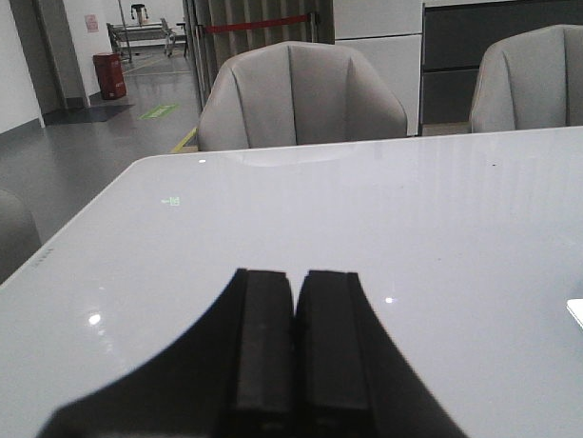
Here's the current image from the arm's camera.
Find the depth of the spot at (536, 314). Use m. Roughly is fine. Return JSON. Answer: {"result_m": 0.39}
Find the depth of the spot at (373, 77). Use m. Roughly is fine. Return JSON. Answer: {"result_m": 1.09}
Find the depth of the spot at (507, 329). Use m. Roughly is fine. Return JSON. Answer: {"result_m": 0.38}
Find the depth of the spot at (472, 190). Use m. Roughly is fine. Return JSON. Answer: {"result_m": 0.63}
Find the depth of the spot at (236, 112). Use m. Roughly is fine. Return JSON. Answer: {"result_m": 1.10}
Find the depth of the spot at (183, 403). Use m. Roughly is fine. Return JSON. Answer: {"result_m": 0.07}
